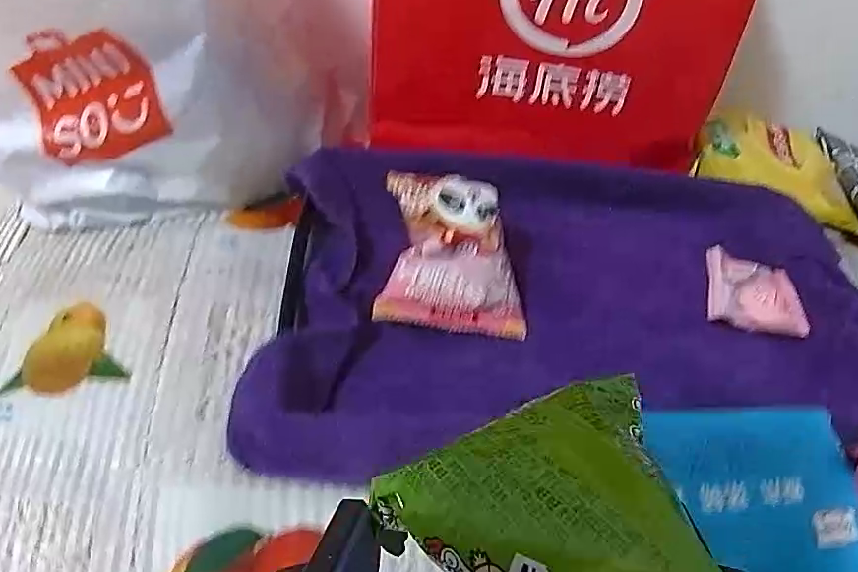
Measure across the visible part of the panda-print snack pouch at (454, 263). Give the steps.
Real span ≈ 7.9 cm
Edge pixels: (448, 330), (464, 178)
Span in the image = √((464 − 448)² + (330 − 178)²) = 153 px
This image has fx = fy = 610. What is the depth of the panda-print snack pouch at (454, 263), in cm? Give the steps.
Distance from the camera = focal length × real span / span in the image = 610 × 7.9 / 153 = 31.5 cm
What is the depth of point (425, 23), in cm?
30.8
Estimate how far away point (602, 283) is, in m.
0.363
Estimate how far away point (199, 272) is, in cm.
32.0
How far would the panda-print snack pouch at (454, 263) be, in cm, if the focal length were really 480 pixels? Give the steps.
Distance from the camera = focal length × real span / span in the image = 480 × 7.9 / 153 = 24.8 cm
